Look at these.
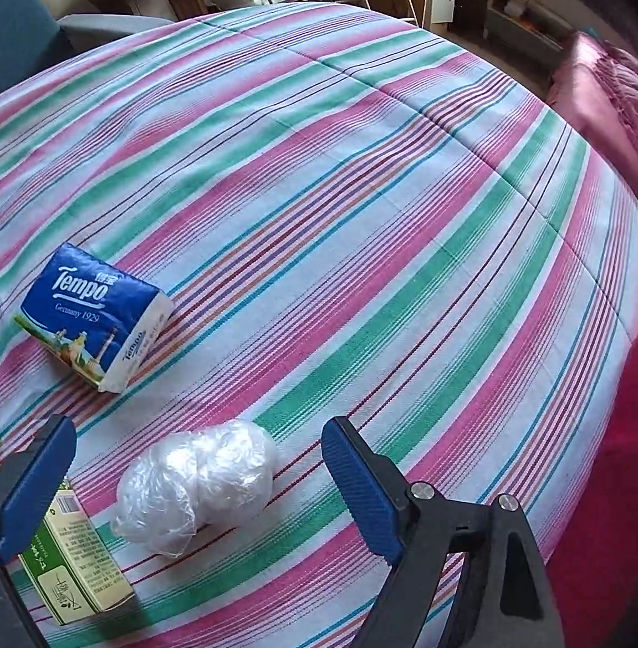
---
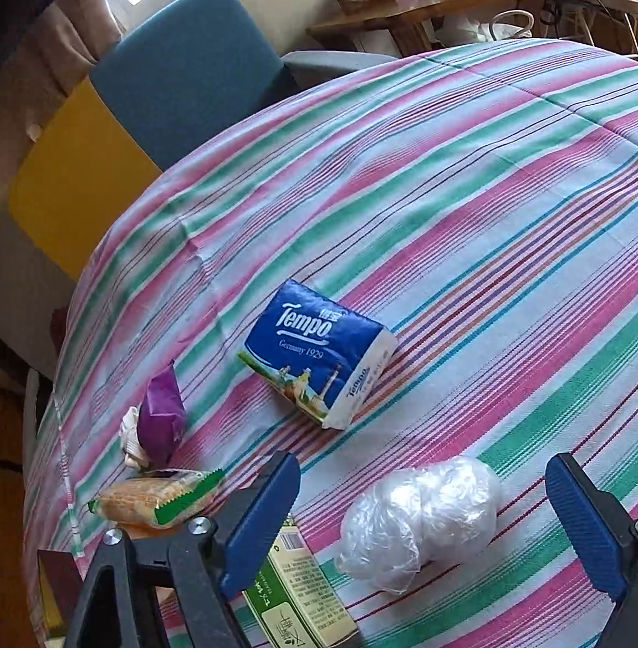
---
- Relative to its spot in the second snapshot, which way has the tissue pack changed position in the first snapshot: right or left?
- left
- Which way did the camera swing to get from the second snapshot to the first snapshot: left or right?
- right
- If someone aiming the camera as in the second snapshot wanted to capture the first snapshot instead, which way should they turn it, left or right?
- right
